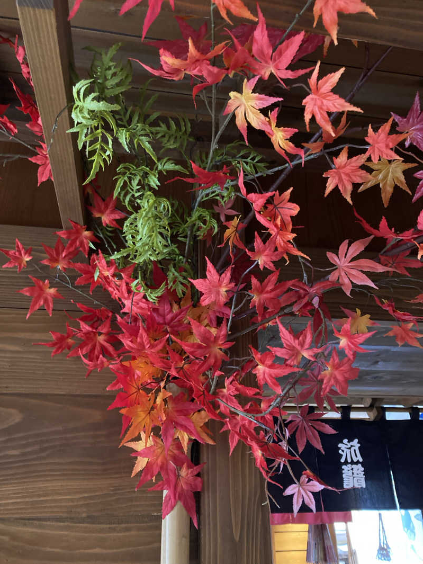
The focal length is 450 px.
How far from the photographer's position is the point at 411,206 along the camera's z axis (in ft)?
5.29

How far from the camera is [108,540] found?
1036mm

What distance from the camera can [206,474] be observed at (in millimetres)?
1059

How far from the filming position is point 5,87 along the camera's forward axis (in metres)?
1.28

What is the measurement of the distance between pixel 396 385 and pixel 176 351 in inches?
97.5

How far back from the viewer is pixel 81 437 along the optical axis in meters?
1.11

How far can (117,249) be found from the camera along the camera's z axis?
1.23 m

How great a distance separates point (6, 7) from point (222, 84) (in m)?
0.53

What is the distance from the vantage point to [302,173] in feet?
5.11

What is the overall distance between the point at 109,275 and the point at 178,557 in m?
0.60

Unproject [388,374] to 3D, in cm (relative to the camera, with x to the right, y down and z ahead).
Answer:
(108, 56, 275)

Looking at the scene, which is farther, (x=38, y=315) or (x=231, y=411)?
(x=38, y=315)

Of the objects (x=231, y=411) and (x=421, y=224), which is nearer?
(x=421, y=224)

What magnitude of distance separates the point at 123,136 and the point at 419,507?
4.03 metres

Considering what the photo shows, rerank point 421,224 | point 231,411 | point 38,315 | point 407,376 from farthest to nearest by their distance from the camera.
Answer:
point 407,376 > point 38,315 > point 231,411 > point 421,224

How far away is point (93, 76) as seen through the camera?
768 millimetres

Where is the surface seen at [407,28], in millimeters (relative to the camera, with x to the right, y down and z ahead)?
(265, -343, 614)

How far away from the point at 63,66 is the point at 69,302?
2.27 ft

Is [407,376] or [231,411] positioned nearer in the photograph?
[231,411]

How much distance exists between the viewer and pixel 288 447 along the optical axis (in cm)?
87

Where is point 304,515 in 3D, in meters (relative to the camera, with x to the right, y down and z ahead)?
(0.76, 1.92, 3.74)

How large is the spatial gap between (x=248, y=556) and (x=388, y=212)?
1.17 metres

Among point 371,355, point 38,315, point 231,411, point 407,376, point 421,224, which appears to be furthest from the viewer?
point 407,376
